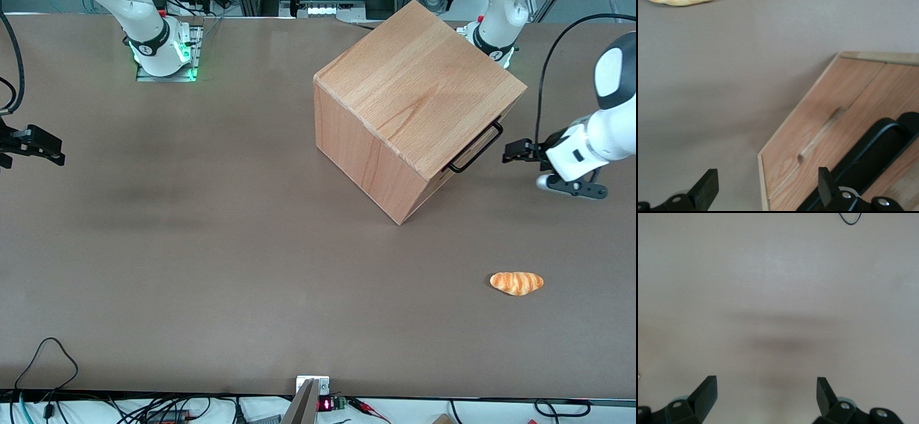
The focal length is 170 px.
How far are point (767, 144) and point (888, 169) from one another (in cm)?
28.3

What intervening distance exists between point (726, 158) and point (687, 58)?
24.3 cm

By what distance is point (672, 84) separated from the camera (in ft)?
1.107

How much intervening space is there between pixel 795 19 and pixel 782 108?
0.621 feet

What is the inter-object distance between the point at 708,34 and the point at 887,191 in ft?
1.175

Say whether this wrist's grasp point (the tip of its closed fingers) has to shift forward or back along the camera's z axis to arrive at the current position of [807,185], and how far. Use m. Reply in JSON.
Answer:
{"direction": "forward", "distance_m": 0.075}

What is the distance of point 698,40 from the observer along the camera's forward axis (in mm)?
320

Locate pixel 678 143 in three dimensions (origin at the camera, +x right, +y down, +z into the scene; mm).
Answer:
(-227, 79, 382)

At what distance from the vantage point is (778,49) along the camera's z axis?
351 millimetres

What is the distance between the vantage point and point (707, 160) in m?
0.411

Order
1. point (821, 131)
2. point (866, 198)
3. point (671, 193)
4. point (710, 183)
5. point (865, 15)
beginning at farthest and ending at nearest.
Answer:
point (671, 193) > point (865, 15) > point (821, 131) > point (866, 198) > point (710, 183)

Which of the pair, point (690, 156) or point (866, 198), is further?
point (690, 156)

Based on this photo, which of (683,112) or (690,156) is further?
(690,156)

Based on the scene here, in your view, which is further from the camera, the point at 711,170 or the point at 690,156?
the point at 690,156

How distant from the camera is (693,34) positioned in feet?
1.032

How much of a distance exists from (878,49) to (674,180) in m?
0.577

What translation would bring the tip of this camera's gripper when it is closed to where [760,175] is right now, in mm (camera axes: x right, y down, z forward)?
(-29, 89, 195)

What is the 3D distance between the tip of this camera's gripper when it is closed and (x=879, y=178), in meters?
0.113

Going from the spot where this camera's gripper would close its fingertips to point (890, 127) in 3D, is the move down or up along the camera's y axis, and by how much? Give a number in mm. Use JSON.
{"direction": "up", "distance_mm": 33}

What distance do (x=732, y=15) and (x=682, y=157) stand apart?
32.9 cm

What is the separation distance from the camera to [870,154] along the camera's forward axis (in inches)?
7.26

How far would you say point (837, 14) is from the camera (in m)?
0.348

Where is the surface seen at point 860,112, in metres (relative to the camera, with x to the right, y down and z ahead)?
(0.112, 0.007, 0.234)

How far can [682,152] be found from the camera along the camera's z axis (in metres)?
0.392

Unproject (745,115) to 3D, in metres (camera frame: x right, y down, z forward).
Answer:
(-0.077, 0.017, 0.387)

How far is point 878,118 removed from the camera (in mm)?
207

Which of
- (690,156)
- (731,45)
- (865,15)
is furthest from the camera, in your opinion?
(690,156)
